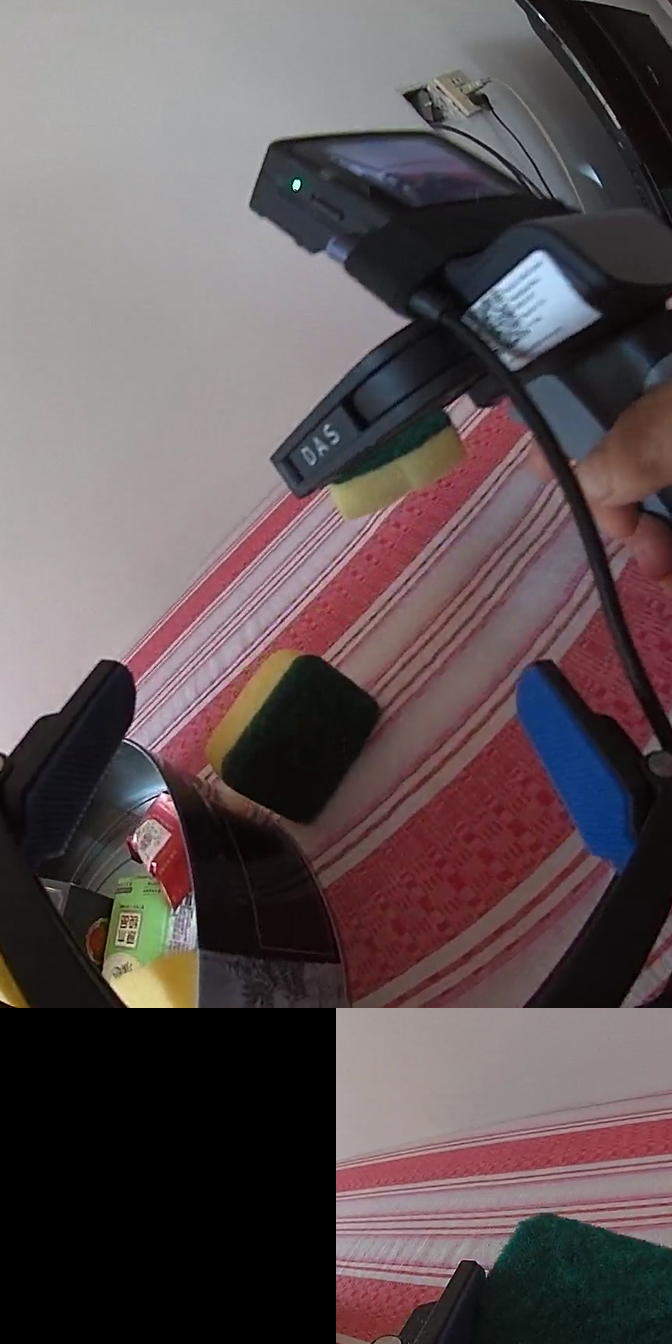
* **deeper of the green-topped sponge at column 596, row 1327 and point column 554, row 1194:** point column 554, row 1194
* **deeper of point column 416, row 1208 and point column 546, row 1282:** point column 416, row 1208
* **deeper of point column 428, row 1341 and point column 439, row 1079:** point column 439, row 1079
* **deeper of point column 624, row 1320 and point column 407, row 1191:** point column 407, row 1191
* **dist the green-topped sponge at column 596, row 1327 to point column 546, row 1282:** 1.9 cm
